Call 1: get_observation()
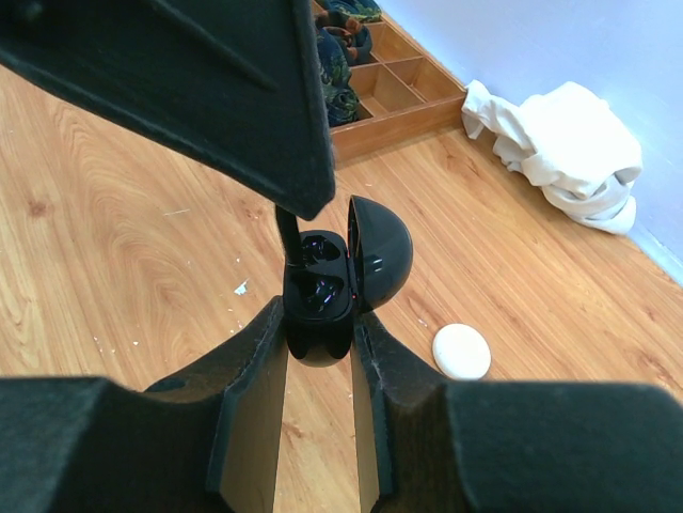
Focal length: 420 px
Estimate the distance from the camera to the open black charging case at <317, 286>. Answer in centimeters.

About 12.4cm.

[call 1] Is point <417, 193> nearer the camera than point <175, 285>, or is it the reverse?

Point <175, 285>, I think.

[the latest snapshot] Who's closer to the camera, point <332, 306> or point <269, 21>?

Point <269, 21> is nearer.

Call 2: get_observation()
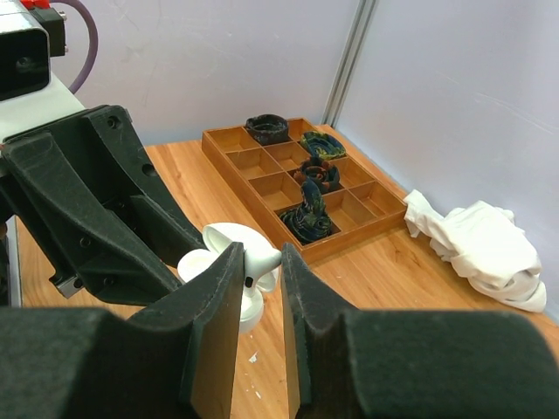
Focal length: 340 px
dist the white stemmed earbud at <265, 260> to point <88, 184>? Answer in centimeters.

They're about 10.9cm apart.

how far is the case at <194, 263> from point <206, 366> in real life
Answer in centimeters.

Somewhere around 9.7cm.

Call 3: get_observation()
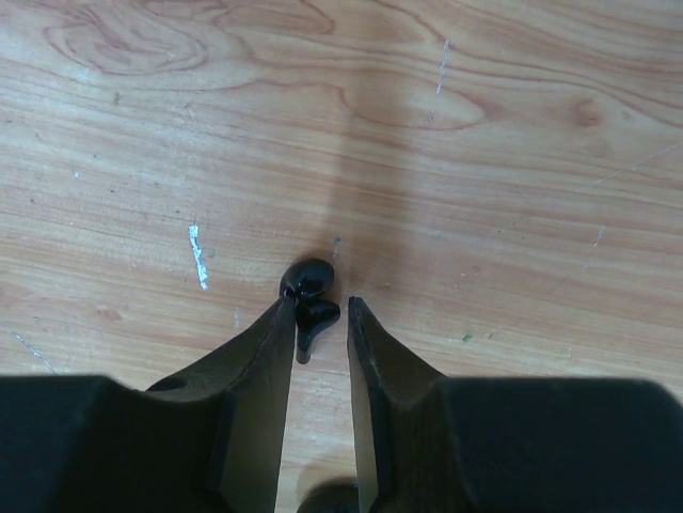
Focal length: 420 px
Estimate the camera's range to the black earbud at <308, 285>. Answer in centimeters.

Close to 14.8cm.

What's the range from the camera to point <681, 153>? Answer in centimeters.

Roughly 13.1cm from the viewpoint.

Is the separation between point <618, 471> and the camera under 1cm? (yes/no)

no

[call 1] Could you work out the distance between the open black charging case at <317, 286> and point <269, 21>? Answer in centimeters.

roughly 7.0cm

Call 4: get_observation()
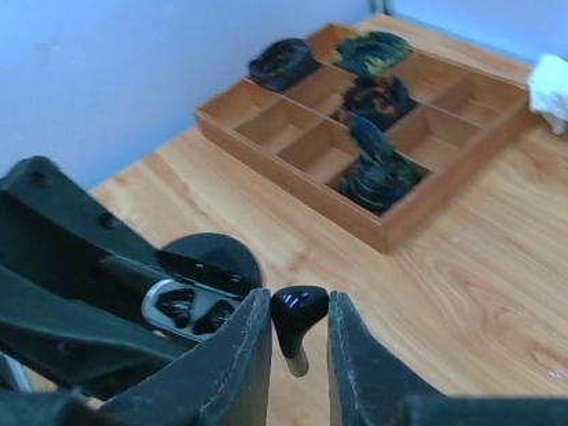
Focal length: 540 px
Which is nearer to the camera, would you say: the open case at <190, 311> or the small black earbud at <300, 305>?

I'd say the small black earbud.

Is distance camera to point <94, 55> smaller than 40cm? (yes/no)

no

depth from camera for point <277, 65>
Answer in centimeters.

Around 72.9cm.

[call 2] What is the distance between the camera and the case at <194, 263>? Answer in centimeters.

Close to 17.0cm.

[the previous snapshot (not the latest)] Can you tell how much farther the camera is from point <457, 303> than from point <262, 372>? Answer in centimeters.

Just about 7.2cm.

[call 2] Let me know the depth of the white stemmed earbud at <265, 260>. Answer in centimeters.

14.6cm or so.

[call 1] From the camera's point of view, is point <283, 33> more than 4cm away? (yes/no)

yes

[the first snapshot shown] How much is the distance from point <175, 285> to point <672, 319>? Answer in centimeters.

Estimated: 53.1cm.

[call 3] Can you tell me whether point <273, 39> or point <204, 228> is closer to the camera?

Point <273, 39> is the nearer one.

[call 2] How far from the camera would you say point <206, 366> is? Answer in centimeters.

It's 7.6cm away.

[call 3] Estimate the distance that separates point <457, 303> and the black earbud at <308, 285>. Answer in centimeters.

Roughly 5.7cm in a straight line.

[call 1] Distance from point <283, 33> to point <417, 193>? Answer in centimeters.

I get 39.5cm.

